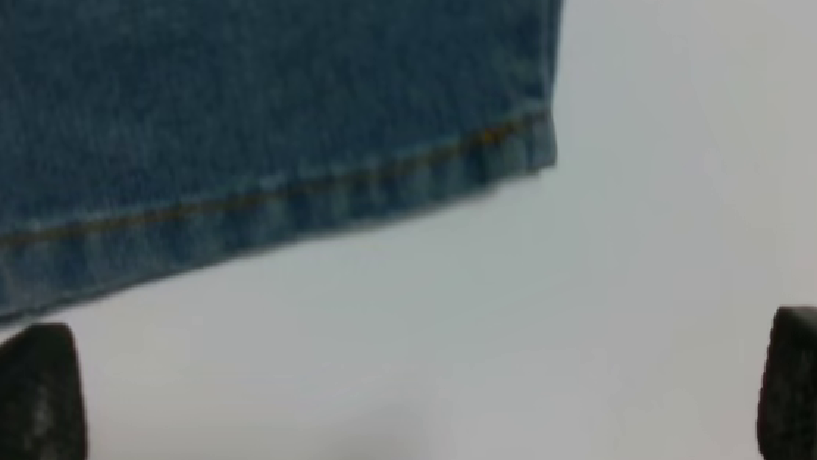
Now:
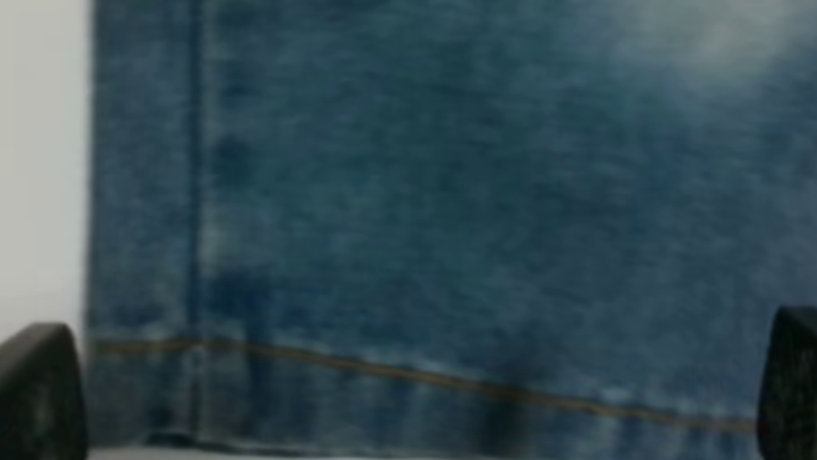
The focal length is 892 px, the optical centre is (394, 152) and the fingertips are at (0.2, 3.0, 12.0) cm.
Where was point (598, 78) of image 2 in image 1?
out of view
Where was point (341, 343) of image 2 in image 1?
[4, 224]
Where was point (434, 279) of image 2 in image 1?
[59, 151]
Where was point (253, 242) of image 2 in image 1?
out of view
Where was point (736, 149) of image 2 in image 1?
out of view
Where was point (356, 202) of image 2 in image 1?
out of view
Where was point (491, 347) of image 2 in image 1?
[138, 183]
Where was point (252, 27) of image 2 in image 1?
out of view
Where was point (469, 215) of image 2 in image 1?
[61, 91]
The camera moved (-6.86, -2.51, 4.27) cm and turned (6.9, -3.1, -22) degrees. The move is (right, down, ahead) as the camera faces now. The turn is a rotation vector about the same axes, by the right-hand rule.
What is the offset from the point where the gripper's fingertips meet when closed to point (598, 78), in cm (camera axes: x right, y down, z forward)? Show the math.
Same point in image 1: out of view, so can't triangulate
Depth by eye ~ 15.7 cm
Right of the camera = (x - centre x) * depth / focal length = (598 - 394) * 15.7 / 892 = 3.6 cm
Down from the camera = (y - centre y) * depth / focal length = (78 - 152) * 15.7 / 892 = -1.3 cm
From the fingertips = (right, down, depth) - fingertips = (3.6, -1.3, 15.7) - (0.2, 3.0, 12.0) = (3.4, -4.3, 3.7) cm
Between the fingers? no
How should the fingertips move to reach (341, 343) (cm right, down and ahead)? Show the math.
Same point in image 1: (4, 224)
Lens distortion: small
With the camera's turn undone = (4, 224) rotated by (-6.9, 3.1, 22) degrees = (38, 187)
Shift in x = 38 - 341 = -303 px
Pixels from centre = 38 - 394 = -356 px
Depth = (focal length * move right - pixels from centre * move ahead) / shift = (892 * (-6.86) - (-356) * 4.27) / (-303) = (-6119.12 - (-1520.12)) / (-303) = -4599 / (-303) = 15.2 cm
Right of the camera = (x - centre x) * depth / focal length = (341 - 394) * 15.2 / 892 = -0.9 cm
Down from the camera = (y - centre y) * depth / focal length = (343 - 152) * 15.2 / 892 = 3.3 cm
From the fingertips = (right, down, depth) - fingertips = (-0.9, 3.3, 15.2) - (0.2, 3.0, 12.0) = (-1.1, 0.3, 3.2) cm
Between the fingers? no
